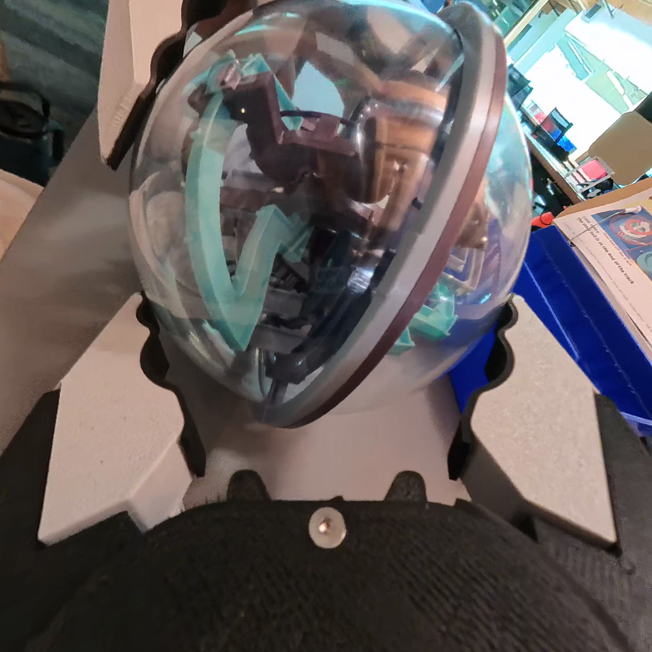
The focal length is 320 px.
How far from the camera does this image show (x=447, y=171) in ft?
0.21

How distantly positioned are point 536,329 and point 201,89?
12.0 cm

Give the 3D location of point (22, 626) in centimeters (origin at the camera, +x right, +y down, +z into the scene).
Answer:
(-4.1, 4.0, 4.6)

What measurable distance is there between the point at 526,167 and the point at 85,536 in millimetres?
134

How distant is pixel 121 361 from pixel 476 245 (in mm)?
100

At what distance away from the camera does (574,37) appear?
14.994 ft

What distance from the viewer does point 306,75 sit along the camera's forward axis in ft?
0.26

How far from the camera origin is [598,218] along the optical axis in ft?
1.38

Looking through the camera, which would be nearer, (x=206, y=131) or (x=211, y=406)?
(x=206, y=131)

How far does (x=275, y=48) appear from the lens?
3.18 inches

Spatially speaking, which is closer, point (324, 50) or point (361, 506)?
point (361, 506)

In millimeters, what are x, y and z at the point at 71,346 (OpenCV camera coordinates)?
(-114, 8, 143)

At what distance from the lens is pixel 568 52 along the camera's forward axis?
15.142ft

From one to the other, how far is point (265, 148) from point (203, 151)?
1.7 centimetres

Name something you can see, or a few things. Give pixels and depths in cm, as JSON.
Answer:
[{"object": "maze ball", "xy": [317, 193], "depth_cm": 7.6}]

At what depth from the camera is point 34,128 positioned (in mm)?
670

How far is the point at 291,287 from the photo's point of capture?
0.08m

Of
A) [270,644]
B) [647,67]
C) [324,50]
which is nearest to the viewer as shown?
[270,644]
